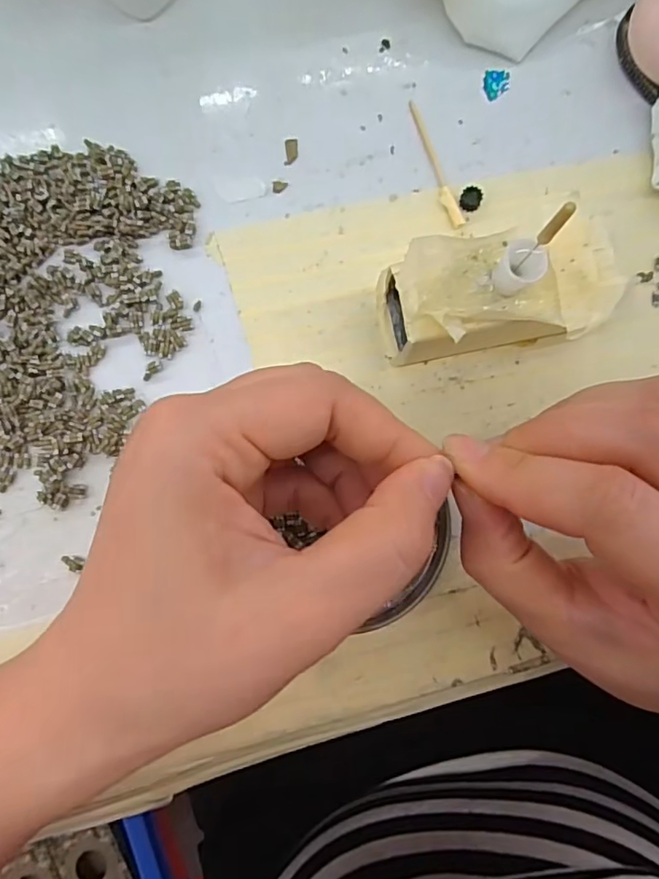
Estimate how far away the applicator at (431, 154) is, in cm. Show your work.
Opposite edges: (409, 106), (461, 228)
Actual size: about 5.5 cm
Apparent size = sqrt((461 - 409)^2 + (228 - 106)^2) = 133 px
Focal length: about 560 px
Depth = focal length * actual size / apparent size = 560 * 5.5 / 133 = 23.2 cm
